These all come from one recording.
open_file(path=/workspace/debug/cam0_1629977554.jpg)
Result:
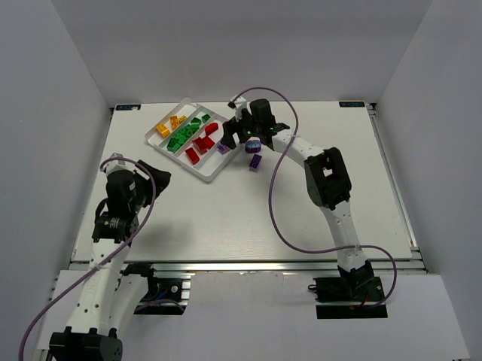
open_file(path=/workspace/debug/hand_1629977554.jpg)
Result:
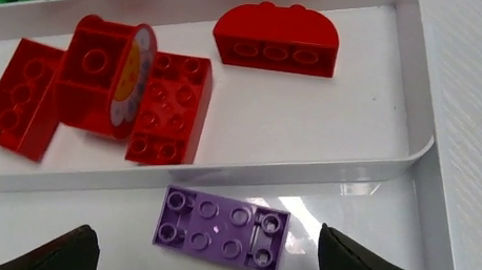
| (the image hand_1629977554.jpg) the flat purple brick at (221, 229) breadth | 3.2 cm. |
